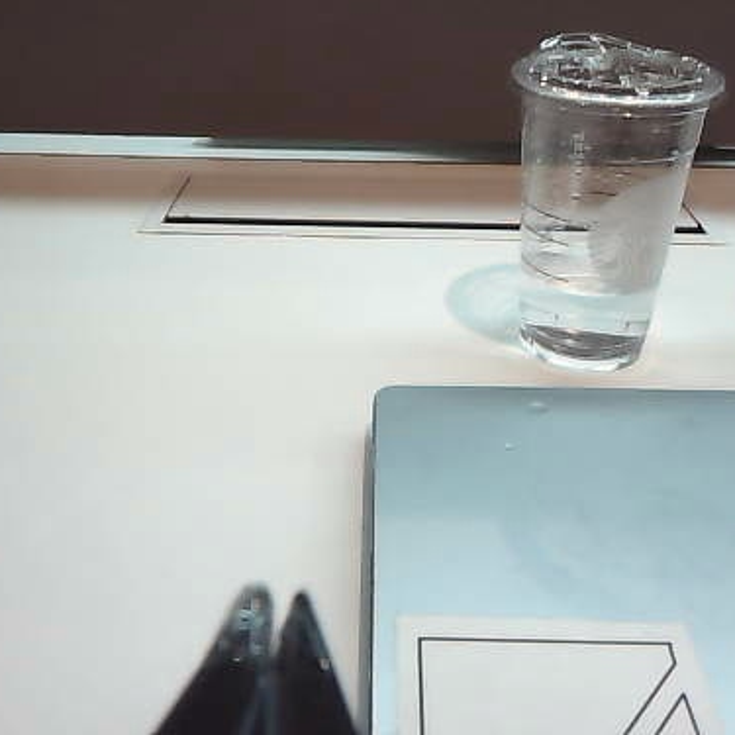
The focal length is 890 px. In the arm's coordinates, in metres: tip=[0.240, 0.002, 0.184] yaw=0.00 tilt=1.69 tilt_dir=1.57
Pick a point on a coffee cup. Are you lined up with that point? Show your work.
Coffee cup: at (614, 204)
Where the gripper would land if lowered vertically: below the image
Offset right in the image: about 0.118 m
Offset up in the image: about 0.315 m
Image right, in the arm's axes = (cos(yaw), sin(yaw)) = (cos(0.00), sin(0.00)) = (1.000, 0.000)
Image up, in the arm's axes = (-sin(yaw), cos(yaw)) = (0.000, 1.000)
Move = offset right * image right + offset up * image up = 0.118 * (1.000, 0.000) + 0.315 * (0.000, 1.000) = (0.118, 0.315) m
Goal = tip + move = (0.240, 0.002) + (0.118, 0.315) = (0.358, 0.317) m
Distance to move = sqrt(0.118^2 + 0.315^2) = 0.336 m
Lined up (within 0.02 m)? 0.336 >= 0.02, so no
